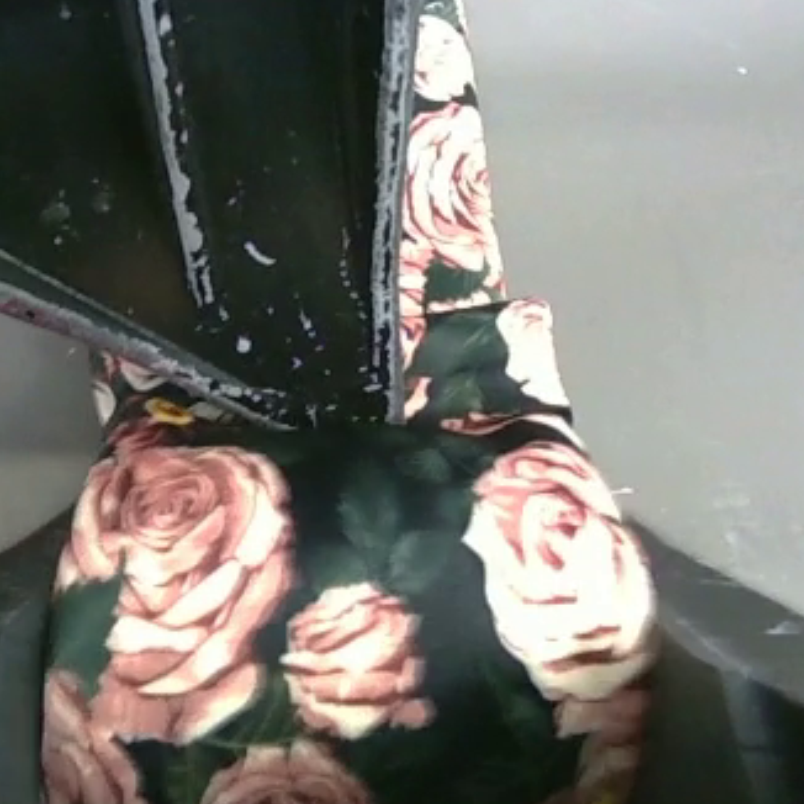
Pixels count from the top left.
The distance from the camera to the floral fabric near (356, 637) is 88 mm.
Relative to the jaws, the side-to-side position of the floral fabric is 1 mm right.
